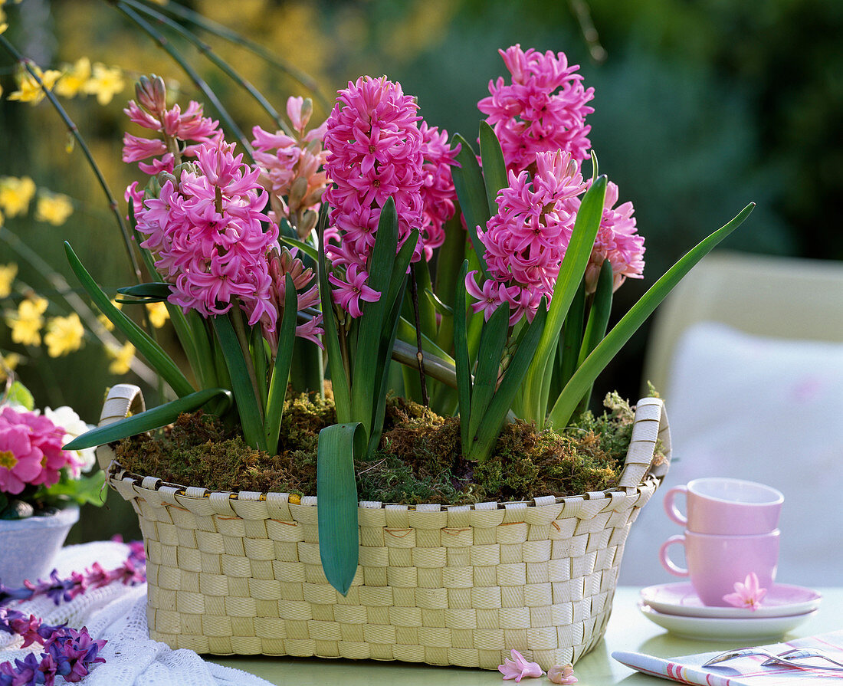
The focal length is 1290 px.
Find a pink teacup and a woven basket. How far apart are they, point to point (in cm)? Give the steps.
Pink teacup: at (726, 507), depth ≈ 96.7 cm
Woven basket: at (397, 574), depth ≈ 86.1 cm
Gap in the image plane ≈ 24.6 cm
Depth gap = 96.7 − 86.1 = 10.6 cm
Total distance = √(gap in the image plane² + depth gap²) = √(24.6² + 10.6²) = 26.8 cm
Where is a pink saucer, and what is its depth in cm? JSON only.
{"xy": [694, 607], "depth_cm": 95.8}
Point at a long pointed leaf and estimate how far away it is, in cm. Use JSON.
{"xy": [562, 299], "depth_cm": 87.5}
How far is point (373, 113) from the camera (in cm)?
83.9
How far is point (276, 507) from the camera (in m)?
0.85
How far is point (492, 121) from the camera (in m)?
0.94
